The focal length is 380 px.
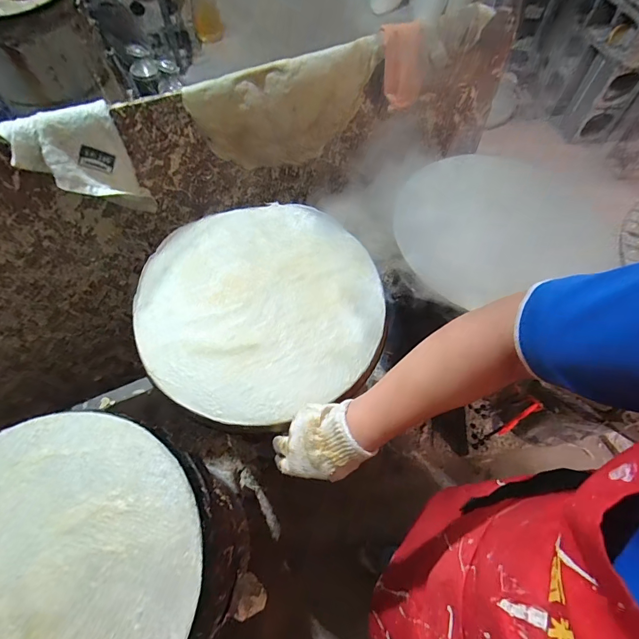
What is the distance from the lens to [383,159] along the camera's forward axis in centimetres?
100.8

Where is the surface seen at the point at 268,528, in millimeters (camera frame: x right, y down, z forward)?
(-166, 684, 1244)

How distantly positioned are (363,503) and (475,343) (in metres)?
1.084

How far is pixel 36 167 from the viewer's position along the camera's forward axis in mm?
623

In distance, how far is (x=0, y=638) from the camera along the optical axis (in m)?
0.413

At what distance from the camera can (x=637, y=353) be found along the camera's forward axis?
0.819 ft

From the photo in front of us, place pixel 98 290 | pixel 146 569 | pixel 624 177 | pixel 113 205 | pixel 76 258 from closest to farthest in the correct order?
1. pixel 146 569
2. pixel 113 205
3. pixel 76 258
4. pixel 98 290
5. pixel 624 177

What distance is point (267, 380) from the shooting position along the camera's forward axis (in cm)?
54.1

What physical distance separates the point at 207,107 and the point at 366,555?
1.296m

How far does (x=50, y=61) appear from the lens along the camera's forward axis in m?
1.183

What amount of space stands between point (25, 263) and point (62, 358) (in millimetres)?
381

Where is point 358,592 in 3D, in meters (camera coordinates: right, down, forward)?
(0.120, 0.840, 1.170)

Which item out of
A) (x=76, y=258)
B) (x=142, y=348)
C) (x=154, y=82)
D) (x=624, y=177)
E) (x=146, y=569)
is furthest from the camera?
(x=624, y=177)

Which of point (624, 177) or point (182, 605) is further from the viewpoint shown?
point (624, 177)

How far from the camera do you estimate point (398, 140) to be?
3.207 ft

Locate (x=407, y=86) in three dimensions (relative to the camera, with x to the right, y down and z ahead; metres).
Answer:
(0.190, -0.502, 0.816)

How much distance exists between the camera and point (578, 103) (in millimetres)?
2226

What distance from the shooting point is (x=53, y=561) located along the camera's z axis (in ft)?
1.470

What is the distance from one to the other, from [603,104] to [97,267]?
275.5cm

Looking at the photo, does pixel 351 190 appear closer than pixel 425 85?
No

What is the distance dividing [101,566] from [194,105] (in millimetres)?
693

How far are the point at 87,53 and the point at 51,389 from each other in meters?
1.106
